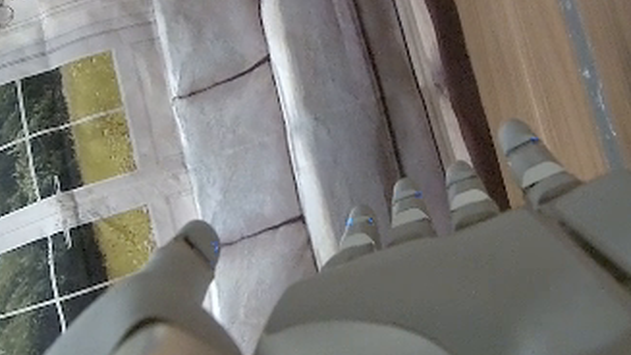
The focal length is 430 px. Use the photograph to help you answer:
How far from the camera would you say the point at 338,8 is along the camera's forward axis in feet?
1.64

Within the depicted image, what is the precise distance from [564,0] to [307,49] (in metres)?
0.31

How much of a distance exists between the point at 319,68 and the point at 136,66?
250 mm

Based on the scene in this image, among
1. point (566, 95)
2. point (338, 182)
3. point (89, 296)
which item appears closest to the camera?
point (566, 95)

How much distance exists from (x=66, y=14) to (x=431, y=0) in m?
0.48

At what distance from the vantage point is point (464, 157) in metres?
0.49

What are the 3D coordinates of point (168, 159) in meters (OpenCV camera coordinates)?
(-0.188, -0.024, 0.559)

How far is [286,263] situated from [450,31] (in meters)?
0.31

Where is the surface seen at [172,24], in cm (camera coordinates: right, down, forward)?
(-19.3, -19.2, 57.0)

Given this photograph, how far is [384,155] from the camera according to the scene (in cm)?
48.4

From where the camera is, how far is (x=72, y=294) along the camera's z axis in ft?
1.78

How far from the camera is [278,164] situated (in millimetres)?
512

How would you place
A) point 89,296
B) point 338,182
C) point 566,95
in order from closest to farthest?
point 566,95 → point 338,182 → point 89,296

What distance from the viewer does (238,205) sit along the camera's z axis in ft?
1.75

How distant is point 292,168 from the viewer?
503 millimetres

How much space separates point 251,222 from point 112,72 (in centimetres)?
26.1

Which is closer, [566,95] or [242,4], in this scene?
[566,95]

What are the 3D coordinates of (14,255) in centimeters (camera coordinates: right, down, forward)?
(-38.0, 8.8, 56.5)

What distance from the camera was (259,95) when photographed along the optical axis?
1.749ft

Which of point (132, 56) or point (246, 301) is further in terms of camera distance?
point (132, 56)

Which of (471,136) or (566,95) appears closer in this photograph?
(566,95)

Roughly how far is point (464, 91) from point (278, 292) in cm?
29.7

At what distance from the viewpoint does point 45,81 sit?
1.837 feet
